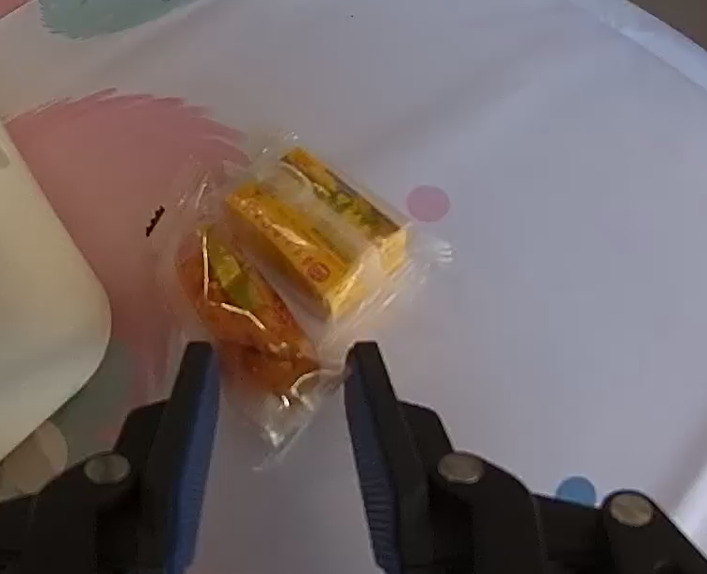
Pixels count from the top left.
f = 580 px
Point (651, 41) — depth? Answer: About 195 millimetres
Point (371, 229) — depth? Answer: About 140 millimetres
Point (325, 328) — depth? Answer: About 138 millimetres
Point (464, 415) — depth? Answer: About 135 millimetres
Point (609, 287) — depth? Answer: About 149 millimetres
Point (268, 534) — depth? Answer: About 124 millimetres
